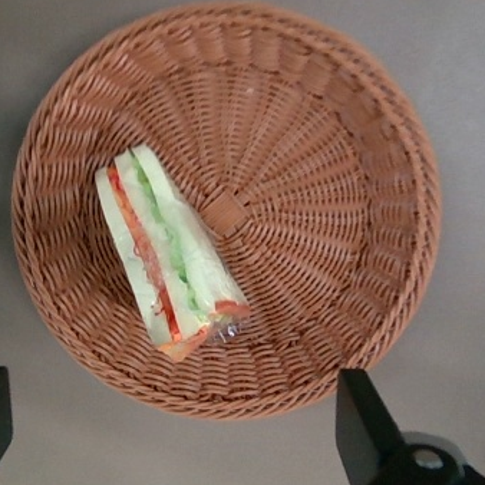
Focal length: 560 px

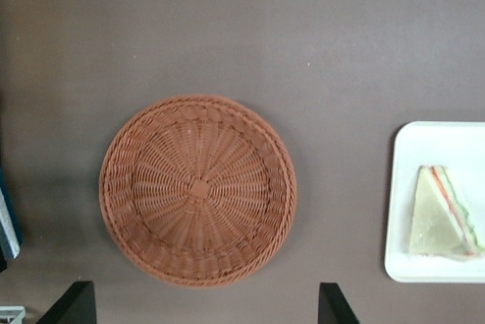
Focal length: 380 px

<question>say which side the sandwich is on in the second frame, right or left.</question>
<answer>right</answer>
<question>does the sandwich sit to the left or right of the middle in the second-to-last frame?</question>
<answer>left</answer>
